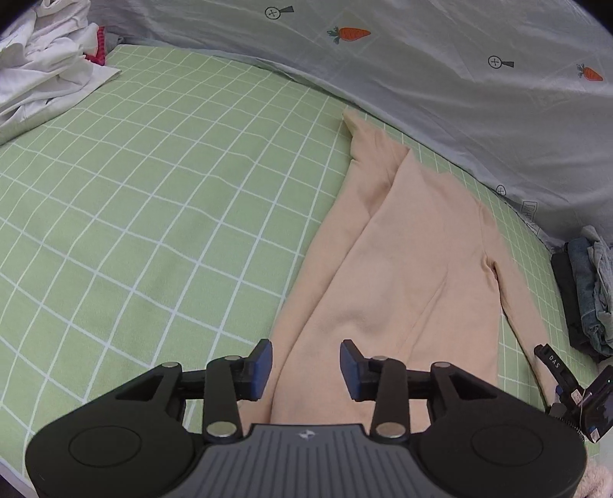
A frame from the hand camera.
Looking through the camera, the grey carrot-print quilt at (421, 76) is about 39.2 centimetres away.
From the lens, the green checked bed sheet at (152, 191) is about 22.8 centimetres away.
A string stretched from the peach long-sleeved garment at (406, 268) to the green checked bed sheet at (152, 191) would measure 26.2 centimetres.
